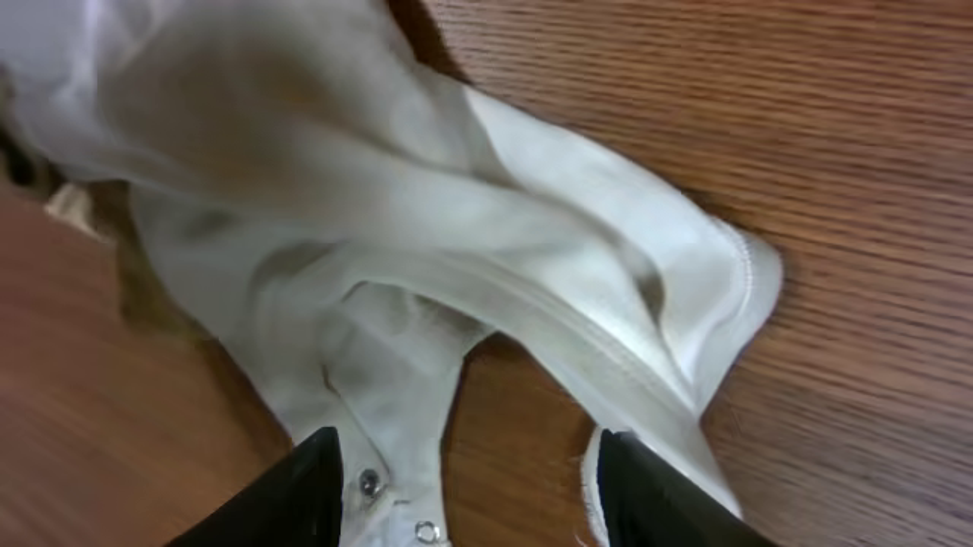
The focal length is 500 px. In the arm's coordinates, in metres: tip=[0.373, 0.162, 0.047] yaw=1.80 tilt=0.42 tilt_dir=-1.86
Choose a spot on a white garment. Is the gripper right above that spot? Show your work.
White garment: pixel (380, 221)
Spot straight below the gripper: (547, 358)
Error right in the picture ≈ -0.053 m
Error up in the picture ≈ 0.036 m
Picture right, in the arm's axes = (cos(yaw), sin(yaw)) = (cos(1.80), sin(1.80)) = (-0.227, 0.974)
Picture up, in the arm's axes = (-sin(yaw), cos(yaw)) = (-0.974, -0.227)
Move = error right × picture right + error up × picture up = -0.053 × (-0.227, 0.974) + 0.036 × (-0.974, -0.227) = (-0.023, -0.060) m
Target = tip + move = (0.373, 0.162) + (-0.023, -0.060) = (0.350, 0.102) m
Length of the move = √((-0.023)² + (-0.060)²) = 0.064 m
Lined up (within 0.02 m)? 0.064 ≥ 0.02, so no
